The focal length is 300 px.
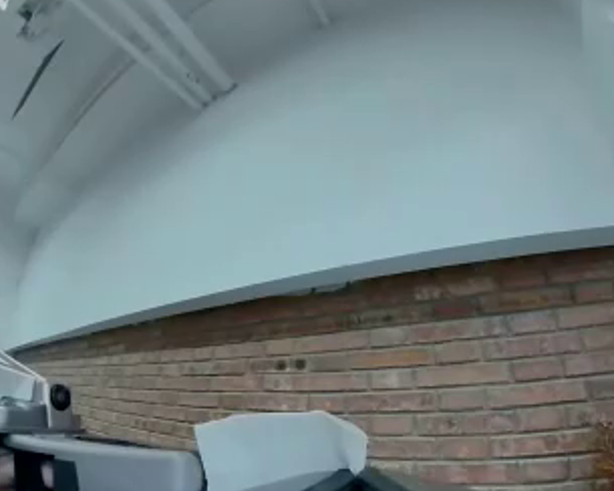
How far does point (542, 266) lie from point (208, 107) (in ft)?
6.473

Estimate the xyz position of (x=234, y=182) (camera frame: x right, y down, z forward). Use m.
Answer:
(-0.295, -0.262, 1.281)

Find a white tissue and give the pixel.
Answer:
[278,449]

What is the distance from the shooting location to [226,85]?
1832 mm

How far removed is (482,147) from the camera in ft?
2.513

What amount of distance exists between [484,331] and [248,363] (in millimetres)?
745

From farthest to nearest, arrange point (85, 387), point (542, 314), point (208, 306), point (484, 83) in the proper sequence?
point (85, 387)
point (208, 306)
point (484, 83)
point (542, 314)

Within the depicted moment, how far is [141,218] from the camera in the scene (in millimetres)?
1642

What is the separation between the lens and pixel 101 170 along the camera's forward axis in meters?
2.790

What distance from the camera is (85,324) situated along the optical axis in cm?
153.4

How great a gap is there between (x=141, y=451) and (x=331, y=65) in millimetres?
1604

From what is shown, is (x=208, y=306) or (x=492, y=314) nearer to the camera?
(x=492, y=314)

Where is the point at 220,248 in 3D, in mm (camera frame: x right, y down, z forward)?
(-312, 5, 1116)

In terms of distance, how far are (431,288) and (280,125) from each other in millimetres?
942

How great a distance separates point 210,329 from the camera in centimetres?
115.0

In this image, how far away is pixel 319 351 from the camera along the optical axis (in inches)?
33.89

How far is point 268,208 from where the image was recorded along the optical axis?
107.6 centimetres

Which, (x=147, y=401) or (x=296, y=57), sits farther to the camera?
(x=296, y=57)
